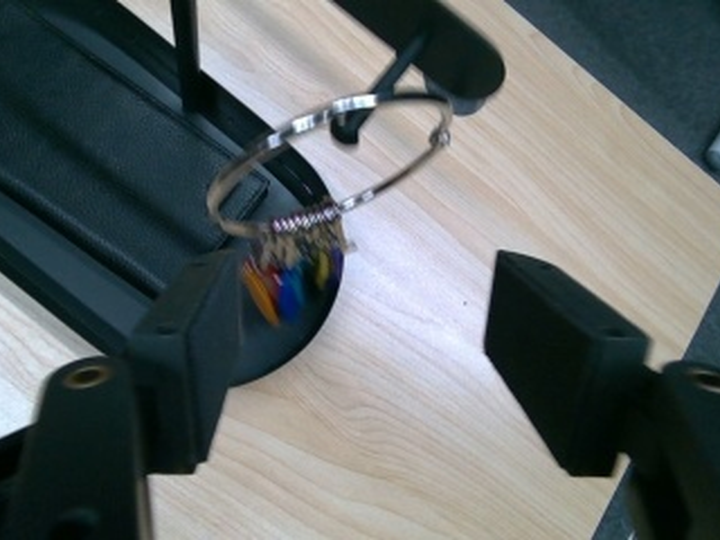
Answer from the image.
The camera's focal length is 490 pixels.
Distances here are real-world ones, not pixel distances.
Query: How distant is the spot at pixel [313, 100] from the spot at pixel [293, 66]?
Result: approx. 2.7 cm
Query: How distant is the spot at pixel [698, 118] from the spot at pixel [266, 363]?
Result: approx. 146.6 cm
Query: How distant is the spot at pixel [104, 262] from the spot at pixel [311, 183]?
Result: approx. 12.9 cm
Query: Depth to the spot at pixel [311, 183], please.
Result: approx. 30.2 cm
